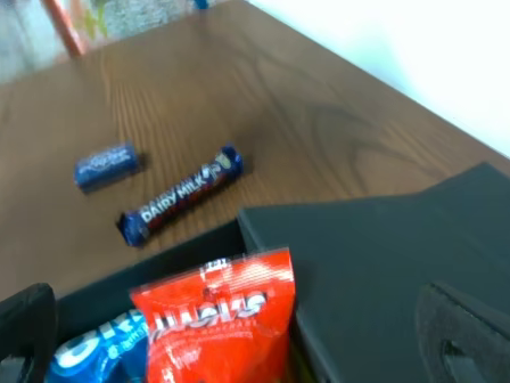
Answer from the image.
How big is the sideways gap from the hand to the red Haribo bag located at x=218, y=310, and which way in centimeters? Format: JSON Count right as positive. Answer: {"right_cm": -0.8}
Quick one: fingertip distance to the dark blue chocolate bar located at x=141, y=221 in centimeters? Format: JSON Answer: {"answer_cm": 27.7}
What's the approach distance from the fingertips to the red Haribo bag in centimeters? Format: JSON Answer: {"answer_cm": 8.6}
